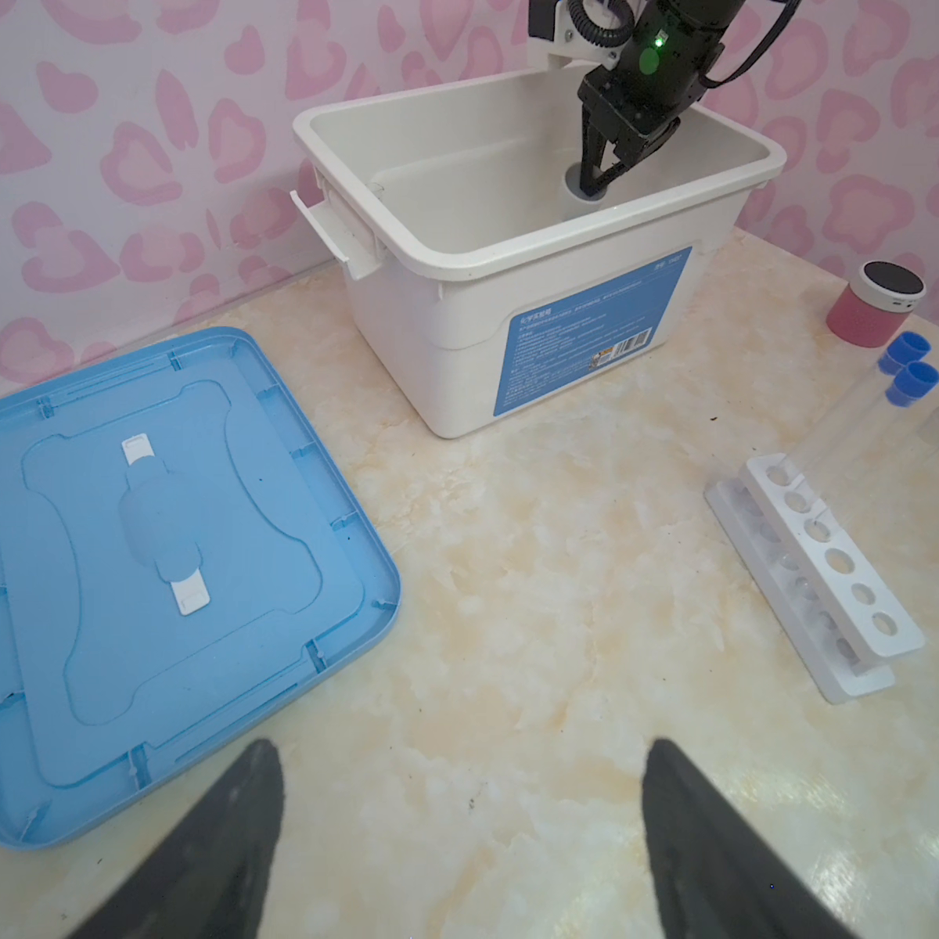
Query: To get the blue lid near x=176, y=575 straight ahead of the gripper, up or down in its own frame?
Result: down
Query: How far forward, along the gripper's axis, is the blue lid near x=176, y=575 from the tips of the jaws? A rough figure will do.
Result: 23 centimetres
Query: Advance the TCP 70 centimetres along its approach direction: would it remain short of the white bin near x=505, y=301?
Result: no
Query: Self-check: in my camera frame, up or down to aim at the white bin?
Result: up
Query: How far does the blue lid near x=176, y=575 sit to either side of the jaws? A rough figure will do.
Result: left 19 centimetres
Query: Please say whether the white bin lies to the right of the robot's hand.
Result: yes
